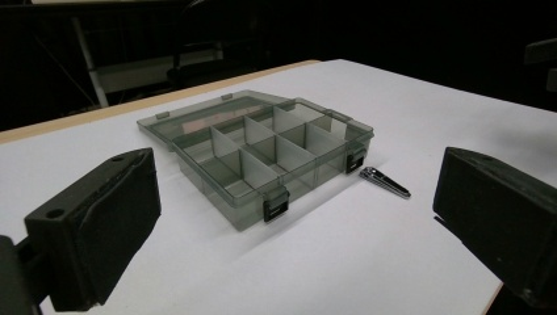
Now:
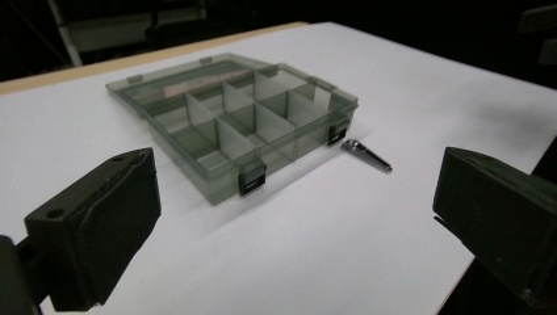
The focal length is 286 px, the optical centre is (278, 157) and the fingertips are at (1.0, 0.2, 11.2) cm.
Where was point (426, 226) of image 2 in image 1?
[448, 250]
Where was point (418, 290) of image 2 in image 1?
out of view
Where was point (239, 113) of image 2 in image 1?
[261, 145]
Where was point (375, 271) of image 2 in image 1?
[399, 295]
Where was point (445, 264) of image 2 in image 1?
[470, 288]
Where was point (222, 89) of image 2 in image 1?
[244, 123]
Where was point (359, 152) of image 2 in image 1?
[377, 179]
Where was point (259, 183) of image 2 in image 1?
[282, 209]
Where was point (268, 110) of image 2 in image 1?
[288, 141]
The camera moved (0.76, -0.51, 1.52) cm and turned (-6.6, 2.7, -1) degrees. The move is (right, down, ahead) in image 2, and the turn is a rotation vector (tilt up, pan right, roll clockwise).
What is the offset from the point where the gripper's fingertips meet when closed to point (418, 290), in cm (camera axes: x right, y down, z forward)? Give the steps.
Match in image 1: out of view, so can't triangulate
Estimated depth: about 19.7 cm
Right of the camera = (x - centre x) * depth / focal length = (418 - 278) * 19.7 / 286 = 9.6 cm
Down from the camera = (y - centre y) * depth / focal length = (290 - 157) * 19.7 / 286 = 9.2 cm
Offset = (right, down, depth) - fingertips = (9.6, 9.2, 19.7) - (1.0, 0.2, 11.2) = (8.6, 9.0, 8.5) cm
If I closed now, would that point be between the fingertips? no
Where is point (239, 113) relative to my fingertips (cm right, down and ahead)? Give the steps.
Match in image 1: (261, 145)
Lens distortion: small
With the camera's turn undone = (261, 145) rotated by (6.6, -2.7, 1) degrees = (248, 111)
Disparity in x = 248 - 239 = 9 px, too small to triangulate
Estimated depth: about 29.5 cm
Right of the camera = (x - centre x) * depth / focal length = (239 - 278) * 29.5 / 286 = -4.0 cm
Down from the camera = (y - centre y) * depth / focal length = (113 - 157) * 29.5 / 286 = -4.5 cm
Offset = (right, down, depth) - fingertips = (-4.0, -4.5, 29.5) - (1.0, 0.2, 11.2) = (-5.0, -4.7, 18.3) cm
If I closed now, would that point be between the fingertips? no
